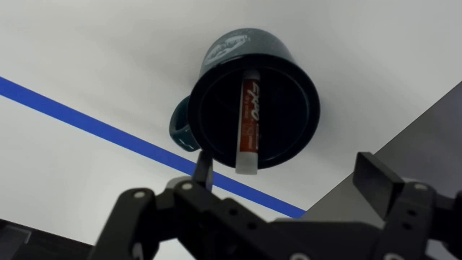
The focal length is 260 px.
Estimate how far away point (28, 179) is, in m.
0.366
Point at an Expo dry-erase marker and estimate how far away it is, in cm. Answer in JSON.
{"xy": [248, 119], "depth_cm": 21.8}
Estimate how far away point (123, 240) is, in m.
0.084
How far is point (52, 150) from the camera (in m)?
0.337
